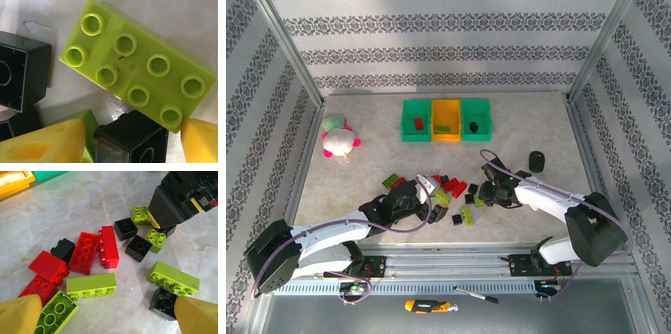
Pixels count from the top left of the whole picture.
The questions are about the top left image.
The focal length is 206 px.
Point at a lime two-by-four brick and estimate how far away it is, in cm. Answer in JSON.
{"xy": [139, 64], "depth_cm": 8.7}
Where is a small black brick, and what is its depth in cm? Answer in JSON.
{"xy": [131, 145], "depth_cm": 8.1}
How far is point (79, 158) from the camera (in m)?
0.09
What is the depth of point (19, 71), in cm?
9.7
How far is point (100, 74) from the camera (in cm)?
8.9
